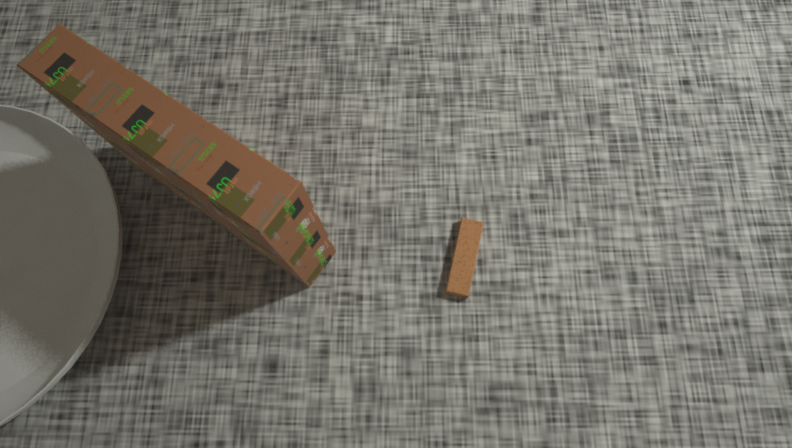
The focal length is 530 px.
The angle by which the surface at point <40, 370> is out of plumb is 69 deg.
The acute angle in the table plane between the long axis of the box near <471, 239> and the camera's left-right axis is 76 deg.
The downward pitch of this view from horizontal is 72 deg.
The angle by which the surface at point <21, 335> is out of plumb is 90 deg.
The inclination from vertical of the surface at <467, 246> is 90 deg.
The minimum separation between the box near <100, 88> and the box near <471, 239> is 3.5 in.
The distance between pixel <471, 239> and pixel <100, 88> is 10.3 in.
